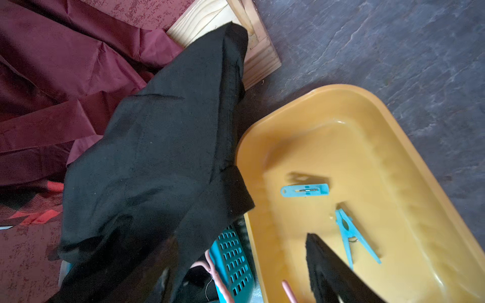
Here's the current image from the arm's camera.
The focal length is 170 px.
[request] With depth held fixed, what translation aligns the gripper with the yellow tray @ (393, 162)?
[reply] That's 0.149 meters right and 0.003 meters up.
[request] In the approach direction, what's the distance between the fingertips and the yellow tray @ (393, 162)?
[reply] 0.080 meters ahead.
